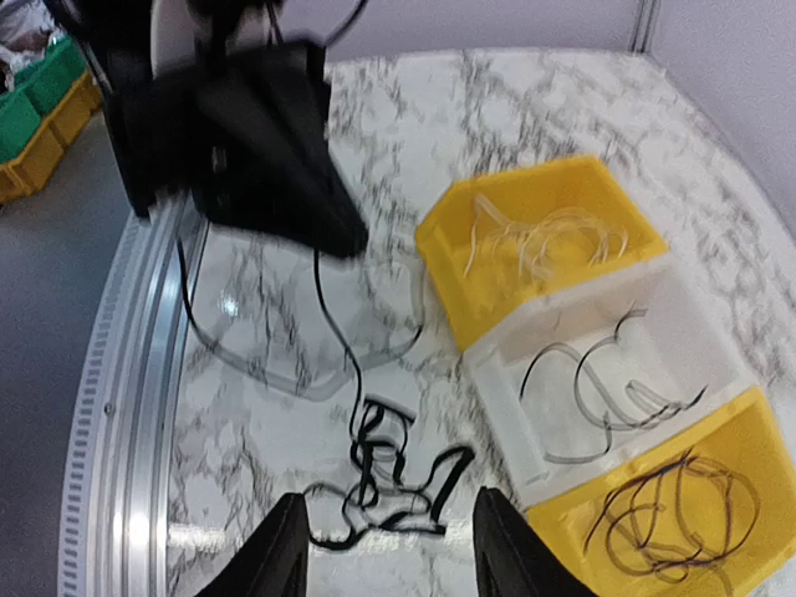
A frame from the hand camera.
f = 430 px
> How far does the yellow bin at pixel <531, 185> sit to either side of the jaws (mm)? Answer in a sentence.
The left/right gap between the gripper fingers and the yellow bin at pixel <531, 185> measures 125 mm right.
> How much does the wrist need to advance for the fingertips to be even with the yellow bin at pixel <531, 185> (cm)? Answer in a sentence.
The fingertips would draw even with the yellow bin at pixel <531, 185> after a forward move of 29.4 cm.
